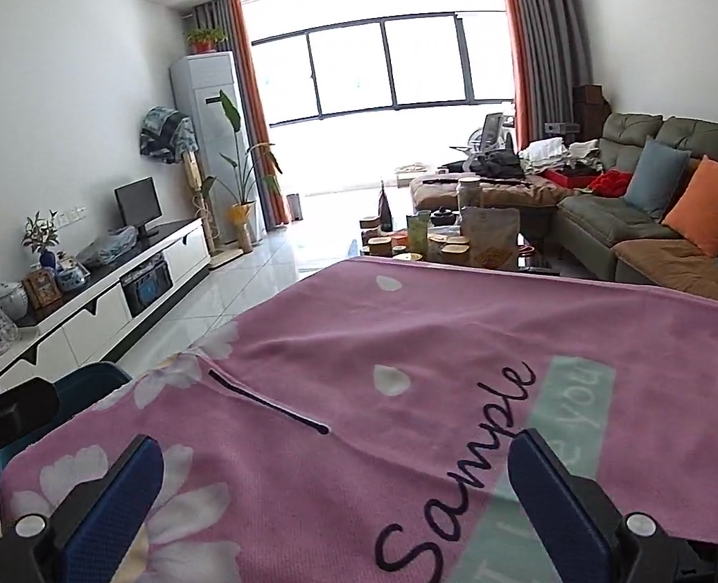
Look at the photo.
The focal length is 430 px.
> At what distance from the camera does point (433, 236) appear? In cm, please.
Around 124.4 cm.
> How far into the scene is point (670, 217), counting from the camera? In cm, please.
It's about 147.3 cm away.
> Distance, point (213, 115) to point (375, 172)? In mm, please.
It's about 2074 mm.
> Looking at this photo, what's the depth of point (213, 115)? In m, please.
I'd estimate 3.016 m.
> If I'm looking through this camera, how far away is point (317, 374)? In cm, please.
28.1 cm or so.
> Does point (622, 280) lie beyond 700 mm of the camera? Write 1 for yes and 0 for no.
1
